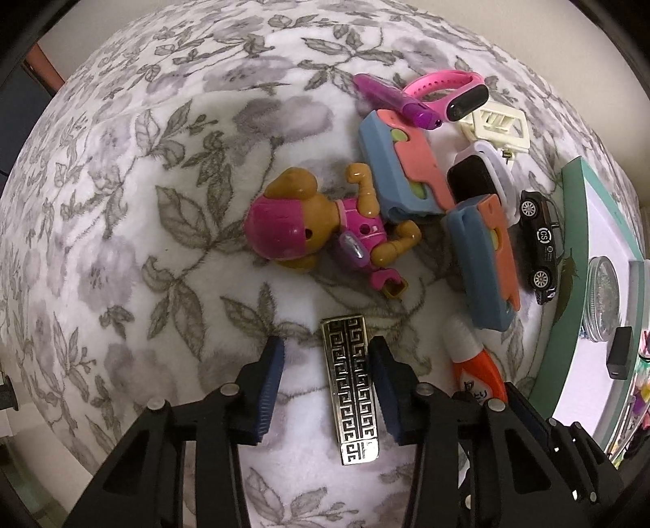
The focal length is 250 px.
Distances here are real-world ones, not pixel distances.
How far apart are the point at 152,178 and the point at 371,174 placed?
0.14 meters

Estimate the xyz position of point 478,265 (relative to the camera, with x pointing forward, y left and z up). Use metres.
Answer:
(0.097, -0.070, 0.006)

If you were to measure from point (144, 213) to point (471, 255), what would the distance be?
0.19 meters

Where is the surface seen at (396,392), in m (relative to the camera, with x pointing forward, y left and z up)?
(0.078, -0.025, -0.039)

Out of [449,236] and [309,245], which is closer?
[309,245]

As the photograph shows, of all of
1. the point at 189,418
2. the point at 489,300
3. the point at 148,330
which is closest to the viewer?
the point at 189,418

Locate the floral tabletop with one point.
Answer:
(122, 203)

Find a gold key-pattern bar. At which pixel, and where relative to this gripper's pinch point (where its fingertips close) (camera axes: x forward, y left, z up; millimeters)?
[352,390], offset (-16, -14, -20)

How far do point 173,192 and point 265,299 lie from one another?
9.3cm

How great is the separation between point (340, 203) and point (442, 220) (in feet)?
0.22

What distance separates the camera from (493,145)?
0.402ft

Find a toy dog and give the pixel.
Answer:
(313, 228)

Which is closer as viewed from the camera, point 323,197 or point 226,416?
point 226,416

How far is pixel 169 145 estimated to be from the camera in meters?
0.14

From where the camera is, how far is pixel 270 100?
0.460 ft

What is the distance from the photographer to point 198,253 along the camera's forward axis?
0.419ft

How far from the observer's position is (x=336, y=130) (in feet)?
0.45

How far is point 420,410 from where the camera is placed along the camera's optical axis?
7.0cm

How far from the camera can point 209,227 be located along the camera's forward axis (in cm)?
12.9

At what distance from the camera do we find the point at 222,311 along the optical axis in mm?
125
